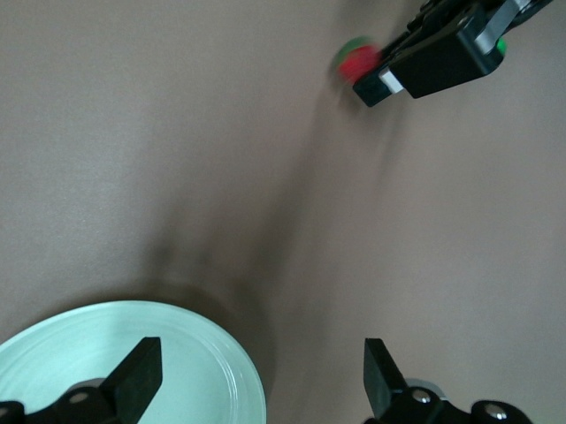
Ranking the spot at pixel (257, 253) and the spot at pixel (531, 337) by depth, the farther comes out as the spot at pixel (531, 337).
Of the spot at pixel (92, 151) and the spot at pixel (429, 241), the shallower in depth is the spot at pixel (92, 151).
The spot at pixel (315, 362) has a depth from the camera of 29.5 centimetres.
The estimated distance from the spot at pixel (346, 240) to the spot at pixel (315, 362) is 10.9 centimetres.
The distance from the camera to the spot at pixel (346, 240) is 29.9 centimetres.
